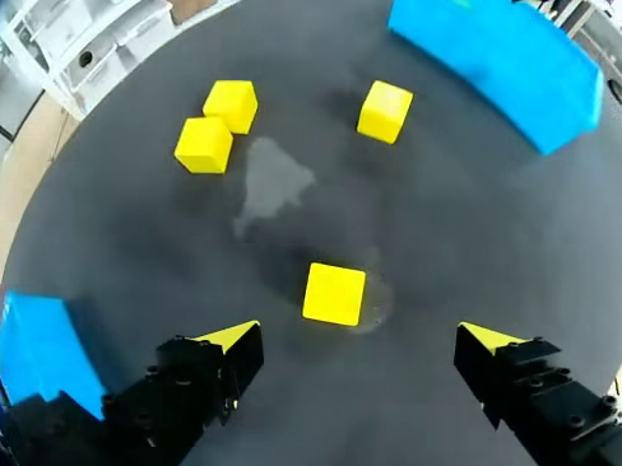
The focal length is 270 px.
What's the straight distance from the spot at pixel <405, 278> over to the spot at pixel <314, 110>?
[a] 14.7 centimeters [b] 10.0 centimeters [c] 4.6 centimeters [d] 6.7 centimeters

[a]

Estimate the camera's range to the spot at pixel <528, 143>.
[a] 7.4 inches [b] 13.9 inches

[a]

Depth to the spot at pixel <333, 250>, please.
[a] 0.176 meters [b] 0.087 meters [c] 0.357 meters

[a]

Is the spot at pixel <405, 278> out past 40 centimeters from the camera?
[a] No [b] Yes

[a]

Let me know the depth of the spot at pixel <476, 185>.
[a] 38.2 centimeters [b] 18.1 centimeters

[b]

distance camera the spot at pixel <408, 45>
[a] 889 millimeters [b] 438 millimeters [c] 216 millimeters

[c]

